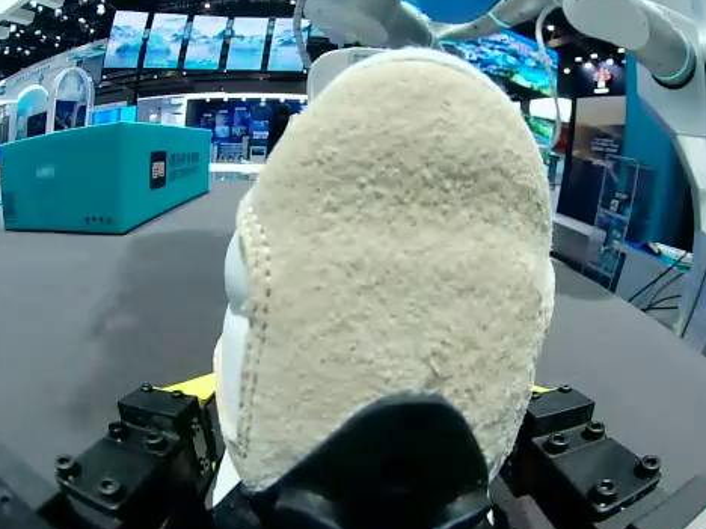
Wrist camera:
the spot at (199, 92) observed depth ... 4370 millimetres
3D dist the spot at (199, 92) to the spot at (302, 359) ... 5811 millimetres
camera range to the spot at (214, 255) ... 298 millimetres
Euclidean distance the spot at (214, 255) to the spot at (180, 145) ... 291 millimetres
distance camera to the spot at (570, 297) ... 278 millimetres
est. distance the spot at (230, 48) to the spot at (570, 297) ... 5829 millimetres
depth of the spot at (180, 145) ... 455 millimetres
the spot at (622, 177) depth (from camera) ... 1599 millimetres
